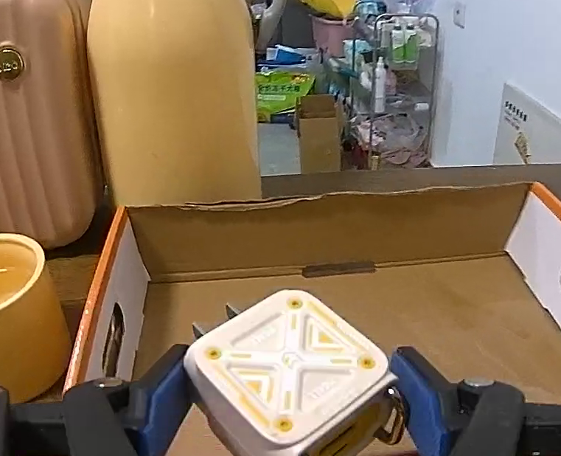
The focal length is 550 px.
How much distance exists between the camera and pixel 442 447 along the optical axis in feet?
0.323

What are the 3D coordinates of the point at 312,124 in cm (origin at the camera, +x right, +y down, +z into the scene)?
(12.7, -40.8, 214.6)

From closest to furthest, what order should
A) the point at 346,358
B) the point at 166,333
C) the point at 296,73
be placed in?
the point at 346,358, the point at 166,333, the point at 296,73

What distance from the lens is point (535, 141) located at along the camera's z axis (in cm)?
131.2

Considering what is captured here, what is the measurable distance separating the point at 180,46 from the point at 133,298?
0.187 meters

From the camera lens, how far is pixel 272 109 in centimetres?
268.5

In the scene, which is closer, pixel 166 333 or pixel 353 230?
pixel 166 333

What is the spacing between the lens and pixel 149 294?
1.363 ft

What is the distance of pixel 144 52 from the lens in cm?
38.8

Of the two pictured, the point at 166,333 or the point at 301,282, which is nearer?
the point at 166,333

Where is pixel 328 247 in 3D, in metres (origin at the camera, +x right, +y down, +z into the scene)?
(0.037, 0.015, 0.430)

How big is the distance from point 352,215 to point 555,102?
107.0 cm

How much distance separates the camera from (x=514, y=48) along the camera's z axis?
139.0 centimetres

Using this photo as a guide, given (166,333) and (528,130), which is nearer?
(166,333)

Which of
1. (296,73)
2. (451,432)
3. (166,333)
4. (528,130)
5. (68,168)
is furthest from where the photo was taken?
(296,73)

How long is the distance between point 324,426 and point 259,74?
2.739 meters

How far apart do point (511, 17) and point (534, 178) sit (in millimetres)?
1028

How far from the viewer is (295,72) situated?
2709mm

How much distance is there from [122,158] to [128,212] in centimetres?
6.1

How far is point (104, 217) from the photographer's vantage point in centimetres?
50.9

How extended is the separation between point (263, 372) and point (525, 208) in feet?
1.193

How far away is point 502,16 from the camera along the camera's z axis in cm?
143.3

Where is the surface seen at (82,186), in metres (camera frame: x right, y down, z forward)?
(-0.165, -0.034, 0.439)
